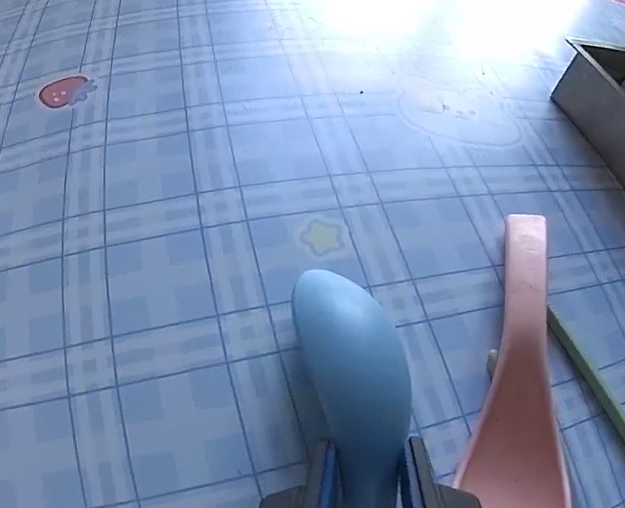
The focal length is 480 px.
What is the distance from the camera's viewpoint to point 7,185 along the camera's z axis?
6.73 inches

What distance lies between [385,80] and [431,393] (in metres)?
0.159

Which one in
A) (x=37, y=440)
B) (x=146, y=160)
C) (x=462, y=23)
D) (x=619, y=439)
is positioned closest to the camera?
(x=37, y=440)

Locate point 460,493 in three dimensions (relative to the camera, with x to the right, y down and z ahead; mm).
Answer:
(30, 49, 88)

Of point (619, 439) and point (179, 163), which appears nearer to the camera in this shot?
point (619, 439)

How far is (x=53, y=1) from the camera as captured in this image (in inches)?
10.03

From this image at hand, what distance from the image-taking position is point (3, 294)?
14.5 cm

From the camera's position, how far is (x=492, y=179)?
20.5cm

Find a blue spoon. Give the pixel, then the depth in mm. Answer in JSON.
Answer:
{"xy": [358, 383], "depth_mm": 119}

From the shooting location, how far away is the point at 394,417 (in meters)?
0.118

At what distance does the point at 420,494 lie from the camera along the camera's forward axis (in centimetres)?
8.9

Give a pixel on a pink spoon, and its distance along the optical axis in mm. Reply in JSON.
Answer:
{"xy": [512, 414], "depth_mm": 131}

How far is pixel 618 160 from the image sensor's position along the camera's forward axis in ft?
0.724

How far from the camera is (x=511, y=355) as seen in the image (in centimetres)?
14.0

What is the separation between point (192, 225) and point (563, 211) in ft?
0.529

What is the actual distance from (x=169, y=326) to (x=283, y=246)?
0.048 m

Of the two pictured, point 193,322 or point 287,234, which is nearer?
point 193,322

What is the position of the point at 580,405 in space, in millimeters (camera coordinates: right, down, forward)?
(97, 52, 150)

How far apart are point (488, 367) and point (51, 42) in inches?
10.83
